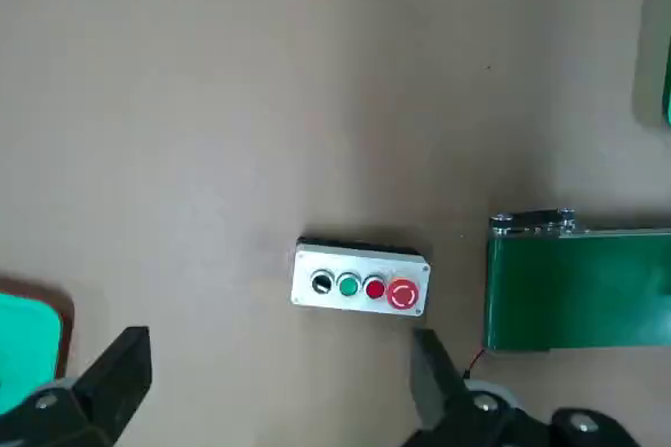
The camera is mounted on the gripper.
[INFO] the red button near (402,293) horizontal side vs hand: Right
[INFO] fingertip distance (the control box near (336,276)): 0.404 m
[INFO] the red button near (402,293) approach-axis distance ahead of gripper: 0.375 m
